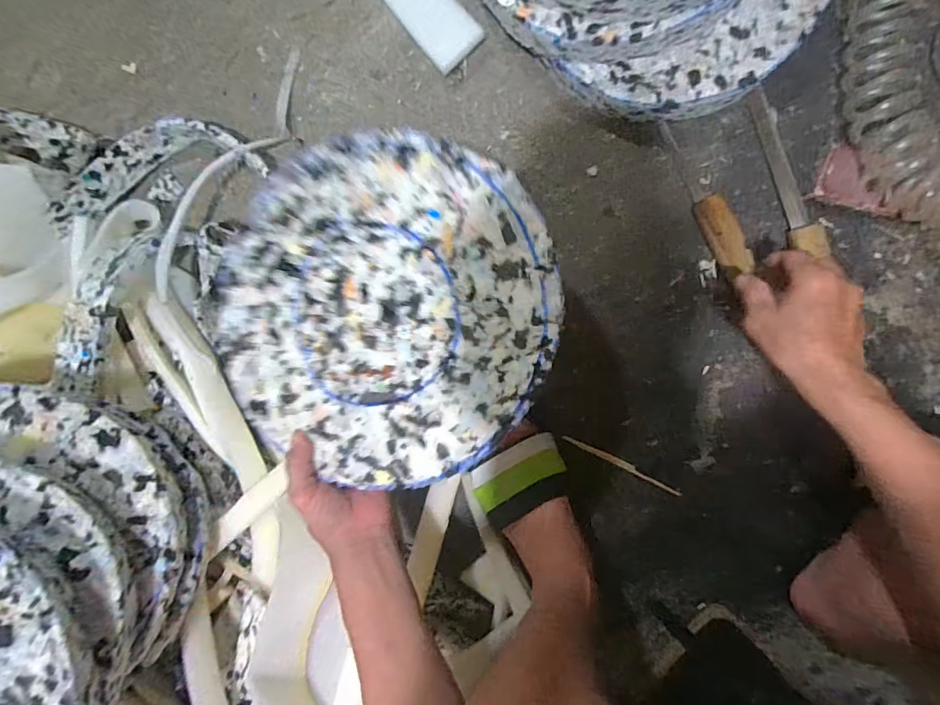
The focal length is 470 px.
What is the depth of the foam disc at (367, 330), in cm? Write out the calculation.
Endpoints: (394, 128), (394, 489)
Actual size ~ 31.7 cm
Size in the image = 489 - 128 = 361 px
Distance = focal length * actual size / size in the image = 470 * 31.7 / 361 = 41.3 cm
